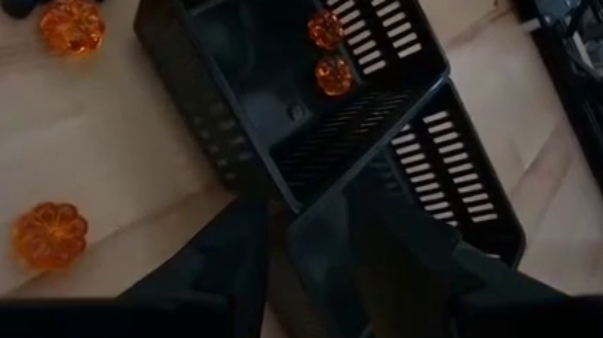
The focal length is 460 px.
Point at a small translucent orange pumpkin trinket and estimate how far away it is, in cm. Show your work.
Pixel: (52, 227)
Endpoints: (28, 213), (75, 260)
Size in the image = sqrt((75 - 28)^2 + (260 - 213)^2) = 66 px
Real size ≈ 2.2 cm
Distance = focal length * real size / size in the image = 460 * 2.2 / 66 = 15.3 cm
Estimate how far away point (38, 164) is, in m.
0.17
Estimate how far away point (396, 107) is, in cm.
23.2
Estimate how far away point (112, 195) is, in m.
0.18
